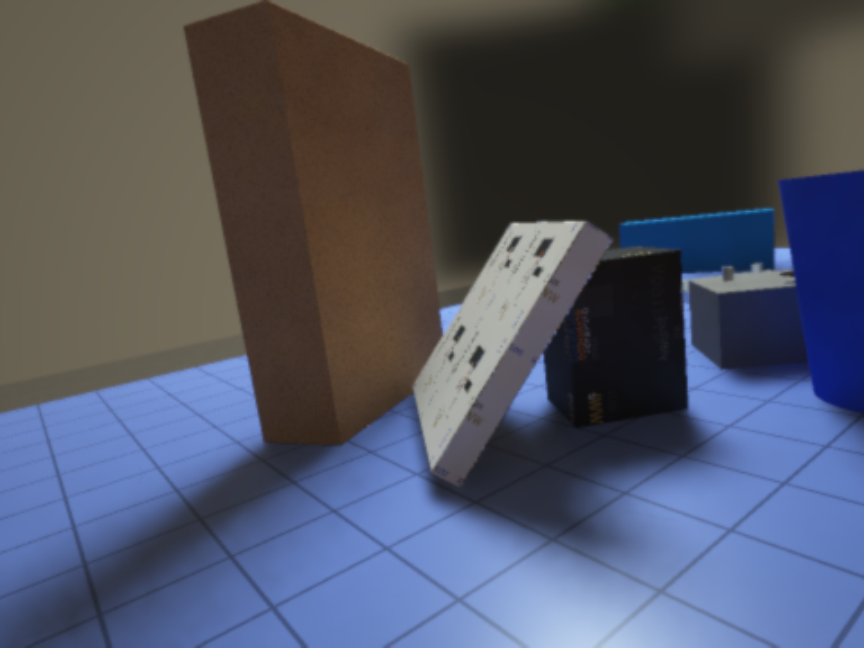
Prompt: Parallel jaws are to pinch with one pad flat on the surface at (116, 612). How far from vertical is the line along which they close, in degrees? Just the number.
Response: 0

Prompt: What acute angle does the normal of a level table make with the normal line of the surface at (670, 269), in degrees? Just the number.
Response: 90

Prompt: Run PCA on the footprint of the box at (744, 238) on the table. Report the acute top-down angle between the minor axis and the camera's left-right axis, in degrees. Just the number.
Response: 56

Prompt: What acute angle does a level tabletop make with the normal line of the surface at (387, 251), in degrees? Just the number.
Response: 0

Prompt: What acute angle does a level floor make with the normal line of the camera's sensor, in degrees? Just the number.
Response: 10

